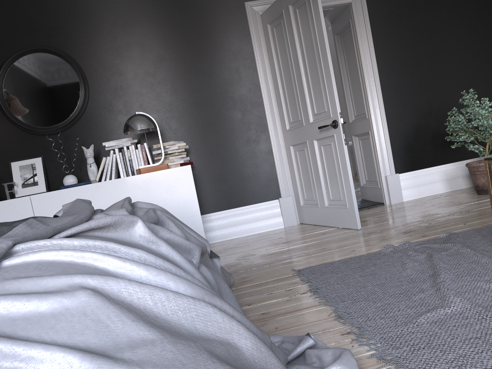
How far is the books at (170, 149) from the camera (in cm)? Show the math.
Edge pixels: (153, 154), (188, 145)
Real size ≈ 37.1 cm
Size in pixels = sqrt((188 - 153)^2 + (154 - 145)^2) = 36 px
Focal length ≈ 430 px
Depth = focal length * real size / size in pixels = 430 * 37.1 / 36 = 443.1 cm
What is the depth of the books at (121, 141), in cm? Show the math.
Edge pixels: (102, 144), (136, 138)
Real size ≈ 35.8 cm
Size in pixels = sqrt((136 - 102)^2 + (144 - 138)^2) = 35 px
Depth = focal length * real size / size in pixels = 430 * 35.8 / 35 = 439.8 cm
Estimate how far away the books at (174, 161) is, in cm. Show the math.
Edge pixels: (163, 161), (189, 159)
Real size ≈ 27.3 cm
Size in pixels = sqrt((189 - 163)^2 + (161 - 159)^2) = 26 px
Depth = focal length * real size / size in pixels = 430 * 27.3 / 26 = 451.5 cm
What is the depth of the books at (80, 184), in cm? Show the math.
Edge pixels: (60, 188), (96, 181)
Real size ≈ 34.2 cm
Size in pixels = sqrt((96 - 60)^2 + (188 - 181)^2) = 37 px
Depth = focal length * real size / size in pixels = 430 * 34.2 / 37 = 397.5 cm
